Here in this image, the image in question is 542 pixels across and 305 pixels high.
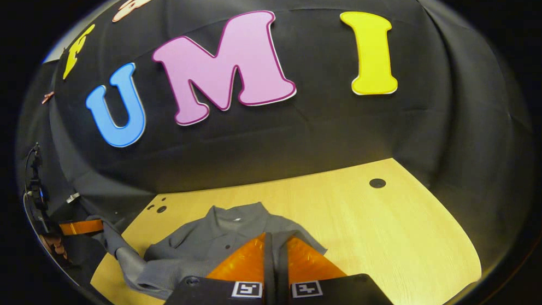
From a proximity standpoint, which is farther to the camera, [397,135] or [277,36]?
[397,135]

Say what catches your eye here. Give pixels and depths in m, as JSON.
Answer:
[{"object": "garment", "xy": [199, 245], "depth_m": 0.394}]

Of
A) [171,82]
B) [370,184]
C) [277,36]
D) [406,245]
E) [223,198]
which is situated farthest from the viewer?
[223,198]

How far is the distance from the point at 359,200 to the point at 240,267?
1.423 ft

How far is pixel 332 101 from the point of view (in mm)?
439

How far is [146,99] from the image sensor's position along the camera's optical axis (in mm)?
416

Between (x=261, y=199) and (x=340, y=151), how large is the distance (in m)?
0.315

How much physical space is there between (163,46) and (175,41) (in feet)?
0.137

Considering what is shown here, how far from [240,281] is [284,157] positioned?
50.6cm

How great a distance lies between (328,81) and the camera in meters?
0.405

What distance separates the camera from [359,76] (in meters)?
0.385

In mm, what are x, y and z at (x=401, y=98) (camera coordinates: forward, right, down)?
(409, 403, -197)

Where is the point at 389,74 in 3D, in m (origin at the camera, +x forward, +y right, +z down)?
(0.368, 0.336, -0.256)

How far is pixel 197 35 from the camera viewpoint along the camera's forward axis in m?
0.328

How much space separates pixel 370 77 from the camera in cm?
38.3

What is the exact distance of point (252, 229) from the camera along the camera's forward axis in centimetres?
42.3

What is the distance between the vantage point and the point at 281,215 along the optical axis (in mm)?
458

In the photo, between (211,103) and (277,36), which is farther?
(211,103)
